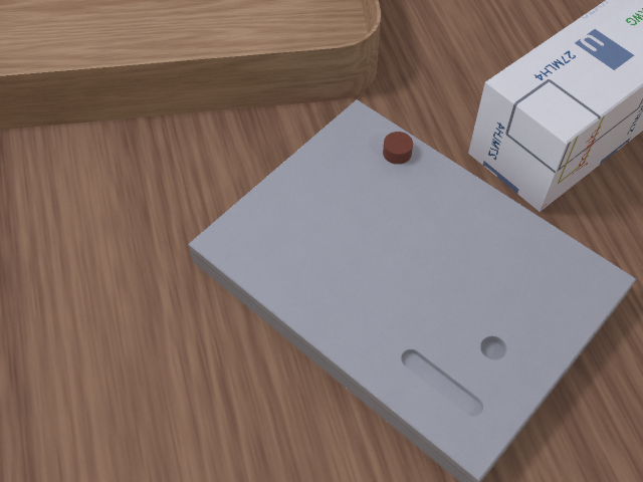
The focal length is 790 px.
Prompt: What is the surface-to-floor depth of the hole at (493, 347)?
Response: 5 millimetres

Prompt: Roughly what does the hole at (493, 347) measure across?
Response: 10 millimetres

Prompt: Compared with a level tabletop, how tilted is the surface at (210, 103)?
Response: 90 deg

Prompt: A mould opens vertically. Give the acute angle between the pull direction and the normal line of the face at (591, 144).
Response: 90 deg

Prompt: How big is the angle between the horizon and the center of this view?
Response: 57 deg

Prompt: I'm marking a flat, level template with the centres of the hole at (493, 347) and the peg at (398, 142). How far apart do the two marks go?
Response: 101 millimetres

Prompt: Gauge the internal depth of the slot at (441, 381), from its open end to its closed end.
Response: 3 millimetres

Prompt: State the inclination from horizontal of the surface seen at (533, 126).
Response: 89 deg

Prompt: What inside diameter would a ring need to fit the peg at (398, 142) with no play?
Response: 13 millimetres

